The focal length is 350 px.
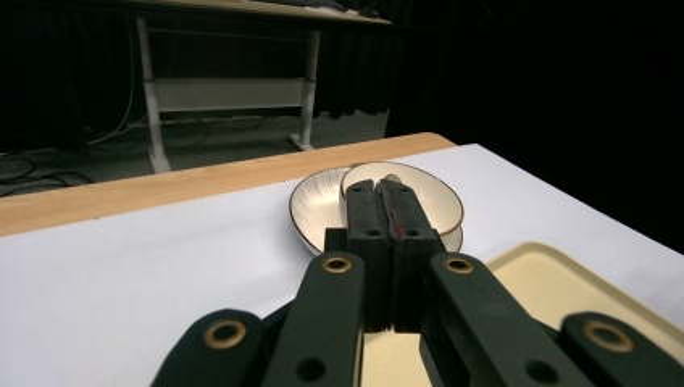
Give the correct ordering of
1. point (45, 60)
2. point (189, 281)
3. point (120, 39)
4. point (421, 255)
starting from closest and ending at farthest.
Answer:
point (421, 255), point (189, 281), point (45, 60), point (120, 39)

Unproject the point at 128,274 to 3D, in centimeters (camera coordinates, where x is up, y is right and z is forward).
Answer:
(-6.8, -17.8, 29.0)

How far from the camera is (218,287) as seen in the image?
29.4 cm

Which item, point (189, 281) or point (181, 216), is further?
point (181, 216)

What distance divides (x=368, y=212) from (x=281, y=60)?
177.3 centimetres

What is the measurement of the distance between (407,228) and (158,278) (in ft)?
0.90

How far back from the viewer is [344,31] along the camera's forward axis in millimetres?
1174

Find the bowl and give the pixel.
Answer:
[423,200]

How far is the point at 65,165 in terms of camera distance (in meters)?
1.49

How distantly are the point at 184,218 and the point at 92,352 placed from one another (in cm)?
14.7

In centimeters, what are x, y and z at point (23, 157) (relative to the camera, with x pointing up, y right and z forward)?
(15.8, -136.9, 149.2)

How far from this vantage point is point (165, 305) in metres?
0.27

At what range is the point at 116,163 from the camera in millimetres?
1563

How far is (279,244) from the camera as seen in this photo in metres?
0.35

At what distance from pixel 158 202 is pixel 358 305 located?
15.89 inches

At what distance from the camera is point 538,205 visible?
491 millimetres

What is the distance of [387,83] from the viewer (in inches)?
96.31

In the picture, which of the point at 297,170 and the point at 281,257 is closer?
the point at 281,257
